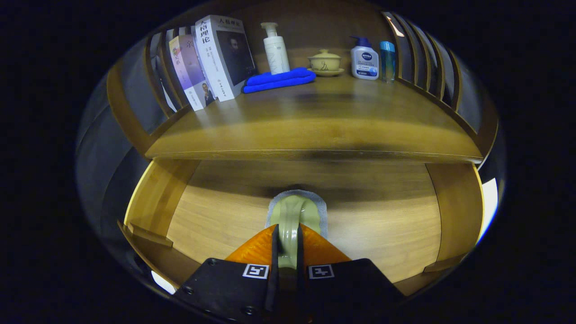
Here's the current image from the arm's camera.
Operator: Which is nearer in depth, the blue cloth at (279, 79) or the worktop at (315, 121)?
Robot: the worktop
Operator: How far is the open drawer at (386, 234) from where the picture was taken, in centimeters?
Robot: 14.3 cm
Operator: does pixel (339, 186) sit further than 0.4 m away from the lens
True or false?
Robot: false
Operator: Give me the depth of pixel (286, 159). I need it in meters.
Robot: 0.113 m
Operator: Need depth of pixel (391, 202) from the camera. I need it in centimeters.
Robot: 17.0 cm
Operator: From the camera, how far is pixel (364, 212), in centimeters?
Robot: 17.1 cm
